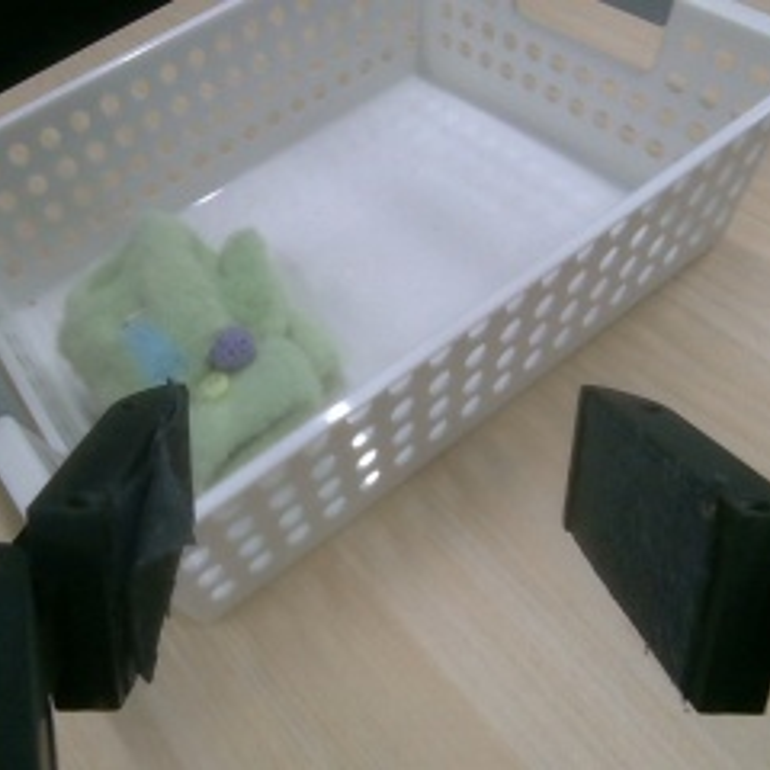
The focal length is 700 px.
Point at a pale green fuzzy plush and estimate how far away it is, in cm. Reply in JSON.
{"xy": [174, 290], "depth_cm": 25.0}
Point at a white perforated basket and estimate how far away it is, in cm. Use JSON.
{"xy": [479, 178], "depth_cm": 33.6}
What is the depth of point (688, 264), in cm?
28.8
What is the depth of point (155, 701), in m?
0.23
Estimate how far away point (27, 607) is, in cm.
5.9
